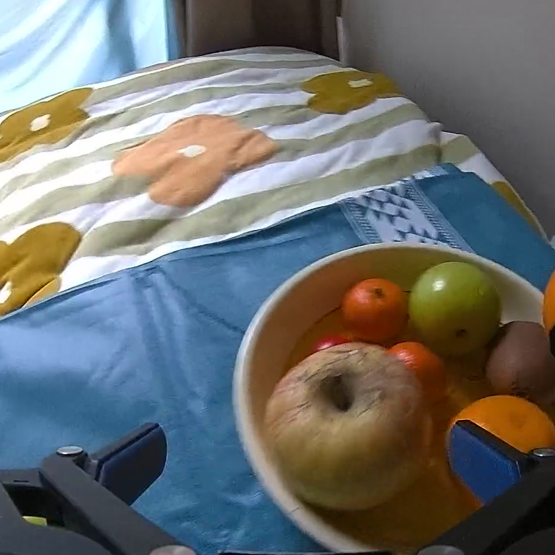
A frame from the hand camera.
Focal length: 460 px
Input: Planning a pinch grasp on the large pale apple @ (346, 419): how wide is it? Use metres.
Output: 0.067 metres.
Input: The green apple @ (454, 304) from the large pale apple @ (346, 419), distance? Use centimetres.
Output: 9.7 centimetres.
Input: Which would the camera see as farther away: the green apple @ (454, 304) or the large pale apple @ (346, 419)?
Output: The green apple.
